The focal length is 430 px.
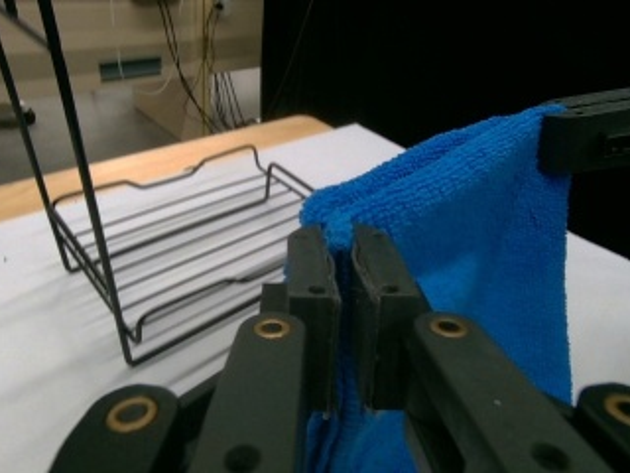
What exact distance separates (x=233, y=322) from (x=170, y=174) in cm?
24.5

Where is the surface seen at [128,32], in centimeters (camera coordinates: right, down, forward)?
(-58.8, -64.4, 131.3)

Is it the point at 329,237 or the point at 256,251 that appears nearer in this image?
the point at 329,237

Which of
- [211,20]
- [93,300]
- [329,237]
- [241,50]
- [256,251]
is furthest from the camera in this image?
[241,50]

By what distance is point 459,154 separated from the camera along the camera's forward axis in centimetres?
14.8

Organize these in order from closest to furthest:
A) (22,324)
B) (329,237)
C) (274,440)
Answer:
(274,440) → (329,237) → (22,324)

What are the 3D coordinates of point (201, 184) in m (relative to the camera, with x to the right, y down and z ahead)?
(-0.120, -0.055, 0.447)

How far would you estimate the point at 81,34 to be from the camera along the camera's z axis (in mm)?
1224

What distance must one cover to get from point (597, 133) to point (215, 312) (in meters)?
0.25

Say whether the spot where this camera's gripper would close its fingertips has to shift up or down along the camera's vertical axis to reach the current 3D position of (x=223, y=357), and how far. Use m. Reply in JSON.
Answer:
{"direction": "down", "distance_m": 0.073}

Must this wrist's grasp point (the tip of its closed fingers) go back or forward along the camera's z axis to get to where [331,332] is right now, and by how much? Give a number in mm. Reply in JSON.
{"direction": "back", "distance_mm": 35}

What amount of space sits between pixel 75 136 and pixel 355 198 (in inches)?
4.88

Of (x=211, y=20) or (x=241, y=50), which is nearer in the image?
(x=211, y=20)

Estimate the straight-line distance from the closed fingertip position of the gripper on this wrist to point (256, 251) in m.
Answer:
0.27

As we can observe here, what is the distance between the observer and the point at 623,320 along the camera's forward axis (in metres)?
0.37

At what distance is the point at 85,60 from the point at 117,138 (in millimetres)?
517

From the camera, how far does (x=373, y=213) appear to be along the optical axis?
11.4 cm

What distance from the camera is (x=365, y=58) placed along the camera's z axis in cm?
131.3

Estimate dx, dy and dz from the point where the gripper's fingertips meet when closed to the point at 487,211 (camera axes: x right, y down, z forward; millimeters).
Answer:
(59, -16, 44)

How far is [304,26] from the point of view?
4.395 feet

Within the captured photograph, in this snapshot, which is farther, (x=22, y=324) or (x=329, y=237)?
(x=22, y=324)

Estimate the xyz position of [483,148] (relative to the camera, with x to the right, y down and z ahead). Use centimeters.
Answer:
(5.9, -3.1, 15.4)

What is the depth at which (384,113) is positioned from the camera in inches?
52.57

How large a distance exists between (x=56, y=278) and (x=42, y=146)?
1605 millimetres

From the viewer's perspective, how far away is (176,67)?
1.48m

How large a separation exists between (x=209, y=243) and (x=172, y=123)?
1.59 meters

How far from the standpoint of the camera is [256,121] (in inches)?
78.47
